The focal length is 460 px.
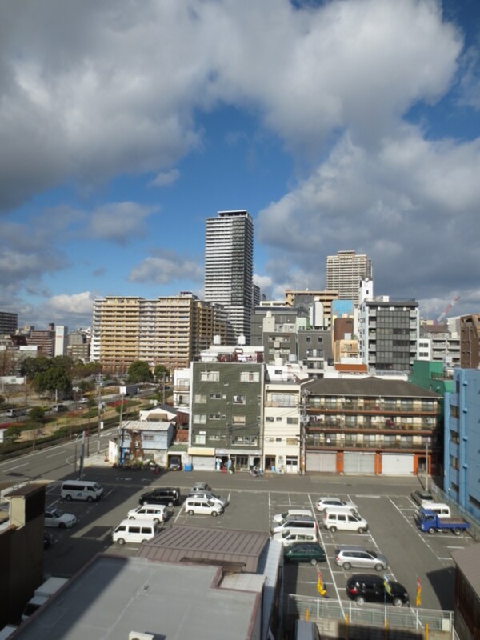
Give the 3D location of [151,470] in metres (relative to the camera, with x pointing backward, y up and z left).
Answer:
(-39.34, -12.87, 7.59)

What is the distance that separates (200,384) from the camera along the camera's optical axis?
134ft

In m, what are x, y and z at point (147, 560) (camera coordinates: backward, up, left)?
(-13.57, -7.12, 2.74)

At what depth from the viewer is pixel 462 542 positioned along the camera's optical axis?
1004 inches

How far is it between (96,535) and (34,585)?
20.9ft

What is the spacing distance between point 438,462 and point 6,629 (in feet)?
115

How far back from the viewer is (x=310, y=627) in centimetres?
1493

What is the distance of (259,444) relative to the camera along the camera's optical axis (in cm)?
3934

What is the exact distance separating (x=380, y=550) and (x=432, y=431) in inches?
700

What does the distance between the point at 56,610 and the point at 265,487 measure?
80.8 feet

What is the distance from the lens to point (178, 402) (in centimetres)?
4922

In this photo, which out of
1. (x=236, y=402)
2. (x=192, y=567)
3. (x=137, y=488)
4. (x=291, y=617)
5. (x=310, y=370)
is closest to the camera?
(x=192, y=567)

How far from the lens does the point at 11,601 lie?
672 inches

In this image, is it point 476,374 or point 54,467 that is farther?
point 54,467

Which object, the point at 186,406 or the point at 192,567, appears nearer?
the point at 192,567

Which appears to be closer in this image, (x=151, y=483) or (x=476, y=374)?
(x=476, y=374)

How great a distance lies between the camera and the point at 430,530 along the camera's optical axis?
86.8 feet

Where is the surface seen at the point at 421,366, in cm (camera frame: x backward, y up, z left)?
(-4575, -459, -1808)

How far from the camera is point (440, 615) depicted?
16.9 m

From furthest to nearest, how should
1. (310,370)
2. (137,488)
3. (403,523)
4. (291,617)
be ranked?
(310,370) > (137,488) > (403,523) > (291,617)

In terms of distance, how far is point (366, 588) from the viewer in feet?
61.9

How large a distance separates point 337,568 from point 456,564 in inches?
253

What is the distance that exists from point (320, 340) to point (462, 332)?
95.0 feet
